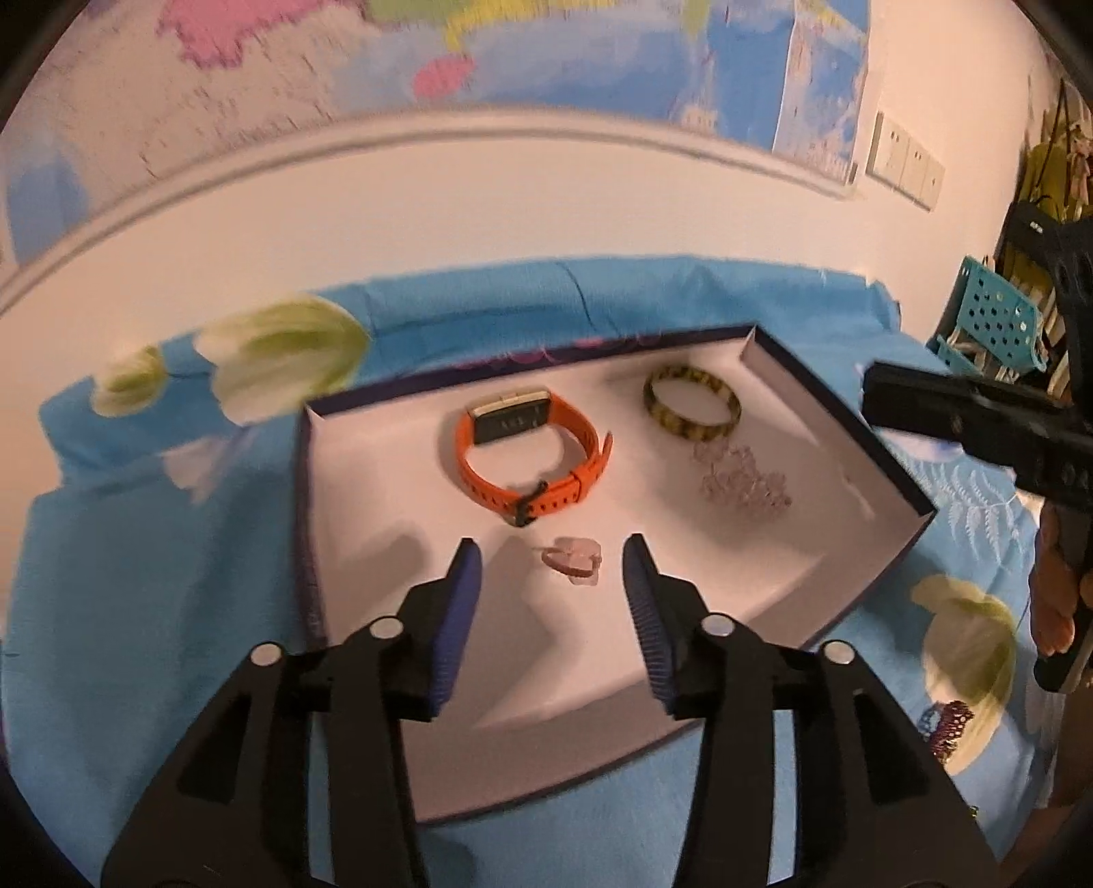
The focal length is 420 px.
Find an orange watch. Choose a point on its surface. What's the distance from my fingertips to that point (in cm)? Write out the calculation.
Where the fingertips would meet: at (549, 550), depth ≈ 13.1 cm
Orange watch: at (521, 411), depth ≈ 20.2 cm
Ahead = object depth − fingertip depth = 20.2 − 13.1 = 7.1 cm
Right of the fingertips ≈ -1.4 cm
Down from the fingertips ≈ -4.9 cm
Straight-line distance = √(ahead² + right² + down²) = √(7.1² + (-1.4)² + (-4.9)²) = 8.7 cm
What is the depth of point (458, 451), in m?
0.18
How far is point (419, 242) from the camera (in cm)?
24.2
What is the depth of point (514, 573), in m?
0.16
